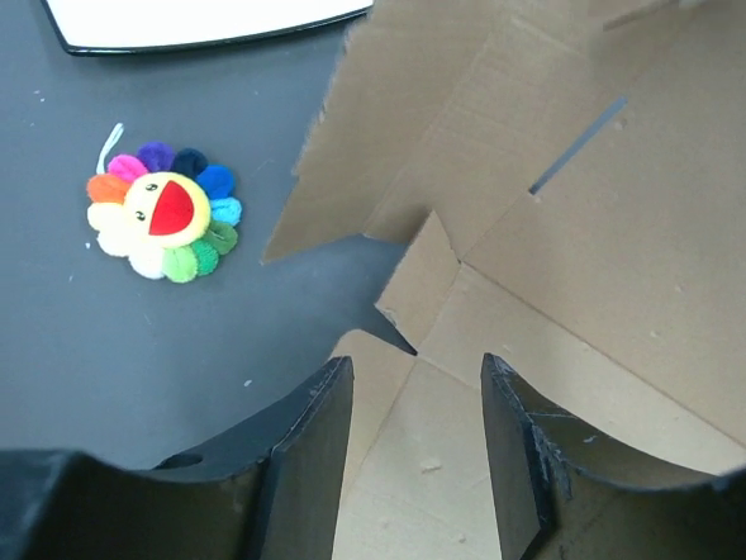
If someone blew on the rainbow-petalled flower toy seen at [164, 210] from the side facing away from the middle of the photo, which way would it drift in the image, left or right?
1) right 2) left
1
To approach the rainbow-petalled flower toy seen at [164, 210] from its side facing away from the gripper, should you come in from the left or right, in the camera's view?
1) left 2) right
1
